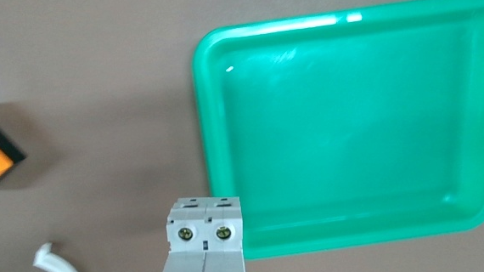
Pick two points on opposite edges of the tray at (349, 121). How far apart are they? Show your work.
True span ~ 26.5 cm
Opposite edges: (342, 11), (374, 243)
Apparent span = sqrt((374 - 342)**2 + (243 - 11)**2) = 234 px
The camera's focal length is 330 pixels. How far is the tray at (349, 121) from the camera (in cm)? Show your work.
Depth = focal length * true span / apparent span = 330 * 26.5 / 234 = 37.4 cm
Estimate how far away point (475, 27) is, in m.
0.35
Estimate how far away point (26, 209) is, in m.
0.40
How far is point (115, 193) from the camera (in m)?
0.40
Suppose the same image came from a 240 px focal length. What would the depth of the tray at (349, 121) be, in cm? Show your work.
Depth = focal length * true span / apparent span = 240 * 26.5 / 234 = 27.2 cm
